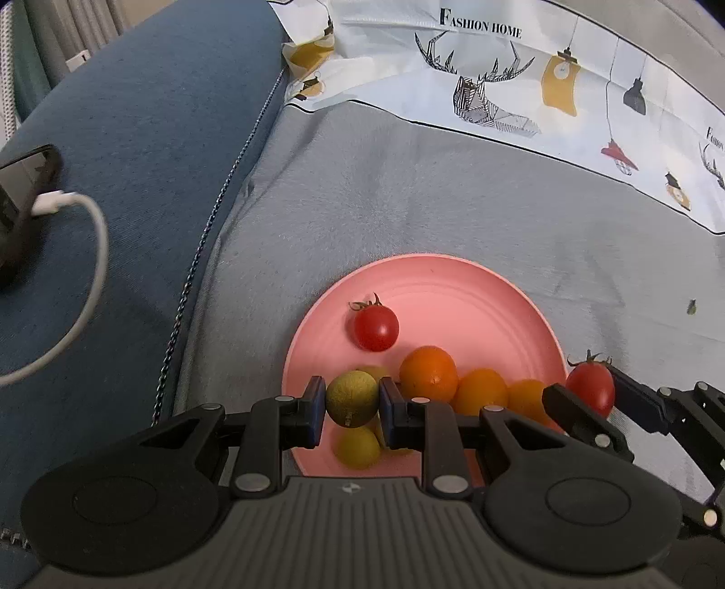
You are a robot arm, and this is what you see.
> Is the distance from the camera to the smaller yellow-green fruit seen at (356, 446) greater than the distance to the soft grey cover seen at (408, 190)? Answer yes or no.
No.
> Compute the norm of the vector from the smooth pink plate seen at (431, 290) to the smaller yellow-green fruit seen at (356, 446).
Around 0.124 meters.
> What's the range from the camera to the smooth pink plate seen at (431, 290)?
Around 0.246 meters.
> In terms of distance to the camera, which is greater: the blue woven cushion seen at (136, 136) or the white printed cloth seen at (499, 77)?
The white printed cloth.
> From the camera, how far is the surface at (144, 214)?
Around 0.162 meters.
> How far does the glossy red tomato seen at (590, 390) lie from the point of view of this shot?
Around 0.129 meters.
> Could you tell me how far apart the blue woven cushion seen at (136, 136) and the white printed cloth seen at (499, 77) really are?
Around 0.475 meters.
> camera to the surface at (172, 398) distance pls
Around 0.196 meters.
